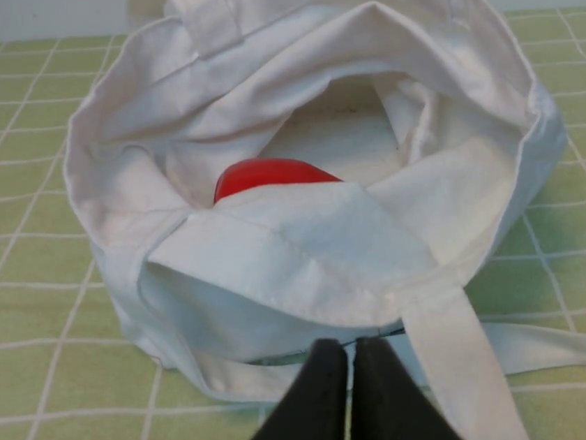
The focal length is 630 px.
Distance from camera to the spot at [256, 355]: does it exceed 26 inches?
No
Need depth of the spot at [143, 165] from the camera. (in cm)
32
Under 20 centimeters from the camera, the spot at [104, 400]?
No
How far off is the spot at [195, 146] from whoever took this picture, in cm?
36
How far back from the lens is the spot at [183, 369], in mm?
262
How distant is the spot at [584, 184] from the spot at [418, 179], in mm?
123
